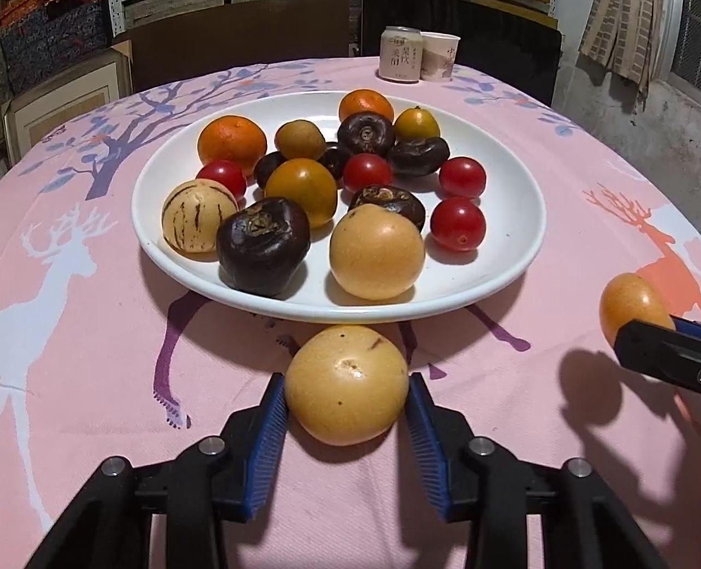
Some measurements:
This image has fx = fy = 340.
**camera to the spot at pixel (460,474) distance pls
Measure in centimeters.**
Approximately 6.9 cm.

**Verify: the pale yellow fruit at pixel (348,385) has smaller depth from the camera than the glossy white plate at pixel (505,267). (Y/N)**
Y.

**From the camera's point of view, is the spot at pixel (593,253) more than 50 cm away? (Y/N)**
N.

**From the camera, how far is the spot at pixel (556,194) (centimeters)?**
Approximately 25.5 cm.

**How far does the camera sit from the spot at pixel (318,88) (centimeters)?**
Approximately 40.7 cm.

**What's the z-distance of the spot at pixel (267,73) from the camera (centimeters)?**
Approximately 45.9 cm.

